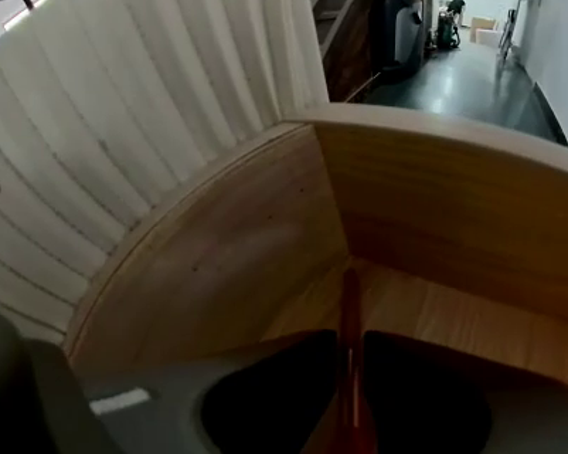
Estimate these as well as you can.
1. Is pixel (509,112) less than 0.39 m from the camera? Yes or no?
No.
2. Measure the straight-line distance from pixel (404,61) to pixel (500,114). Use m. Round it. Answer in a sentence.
The 3D distance between pixel (404,61) and pixel (500,114) comes to 1.0 m.
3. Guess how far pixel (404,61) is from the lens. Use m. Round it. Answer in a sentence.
Pixel (404,61) lies at roughly 1.4 m from the camera.
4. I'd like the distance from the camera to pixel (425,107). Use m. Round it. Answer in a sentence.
Pixel (425,107) has a depth from the camera of 1.2 m.
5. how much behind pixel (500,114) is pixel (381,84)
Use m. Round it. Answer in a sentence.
The distance from the camera to pixel (381,84) exceeds that to pixel (500,114) by 0.6 m.
